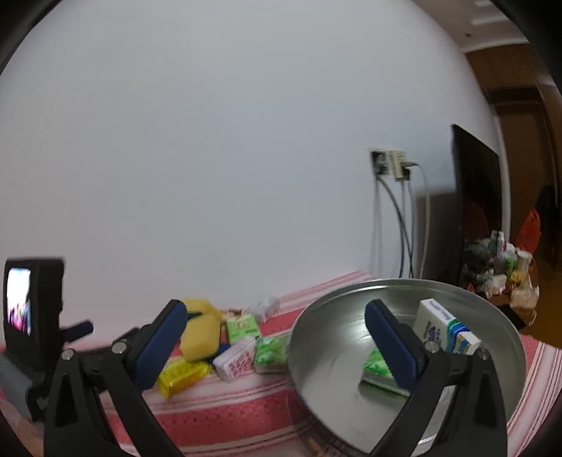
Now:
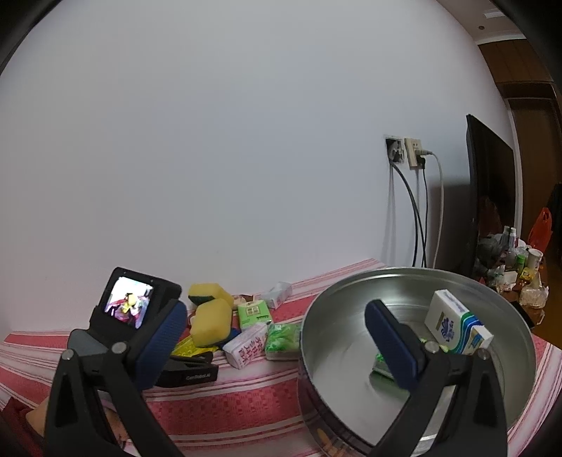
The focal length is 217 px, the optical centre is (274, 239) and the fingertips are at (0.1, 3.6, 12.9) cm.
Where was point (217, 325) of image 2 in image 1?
[206, 339]
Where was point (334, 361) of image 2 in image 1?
[322, 372]
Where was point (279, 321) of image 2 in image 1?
[267, 335]
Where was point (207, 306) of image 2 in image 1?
[195, 321]
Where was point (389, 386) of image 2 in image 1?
[379, 394]
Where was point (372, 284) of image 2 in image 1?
[359, 296]
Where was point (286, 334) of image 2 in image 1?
[275, 347]
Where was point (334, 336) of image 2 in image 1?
[322, 348]
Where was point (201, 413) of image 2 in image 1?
[193, 425]
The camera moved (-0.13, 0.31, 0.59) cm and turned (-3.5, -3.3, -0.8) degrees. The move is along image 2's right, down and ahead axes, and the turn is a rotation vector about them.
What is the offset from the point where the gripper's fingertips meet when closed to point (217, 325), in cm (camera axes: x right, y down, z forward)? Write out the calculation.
In image 1: (206, 339)
Lens distortion: too large to triangulate
Depth by eye ≈ 25.9 cm
Right of the camera ≈ -7.3 cm
Down from the camera ≈ 11.0 cm
Offset = (right, down, depth) − fingertips = (-7.3, 11.0, 25.9) − (0.1, 3.6, 12.9) = (-7.4, 7.4, 13.0) cm
Between the fingers? no
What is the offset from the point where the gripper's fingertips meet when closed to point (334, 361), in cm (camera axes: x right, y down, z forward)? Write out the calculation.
In image 1: (322, 372)
Lens distortion: too large to triangulate
Depth by eye ≈ 20.0 cm
Right of the camera ≈ 6.5 cm
Down from the camera ≈ 13.1 cm
Offset = (right, down, depth) − fingertips = (6.5, 13.1, 20.0) − (0.1, 3.6, 12.9) = (6.4, 9.5, 7.1) cm
Between the fingers? no
